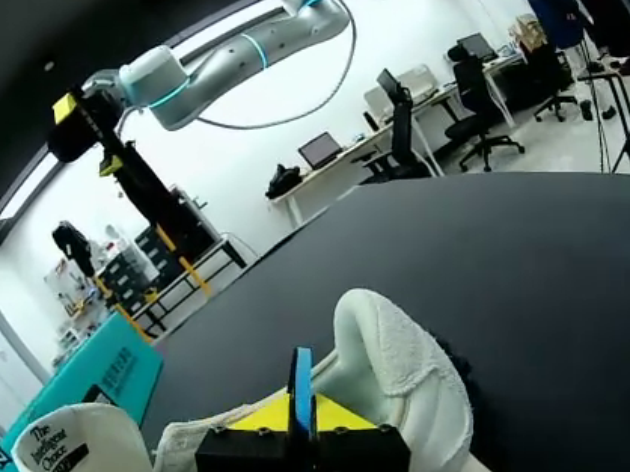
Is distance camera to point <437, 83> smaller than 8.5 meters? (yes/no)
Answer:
yes
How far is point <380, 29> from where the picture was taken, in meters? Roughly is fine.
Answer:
Roughly 3.20 meters.
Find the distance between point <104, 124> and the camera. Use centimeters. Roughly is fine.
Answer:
Estimated at 37 centimeters.
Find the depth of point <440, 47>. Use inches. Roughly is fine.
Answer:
It's about 133 inches away.
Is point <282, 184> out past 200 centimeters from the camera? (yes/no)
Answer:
yes
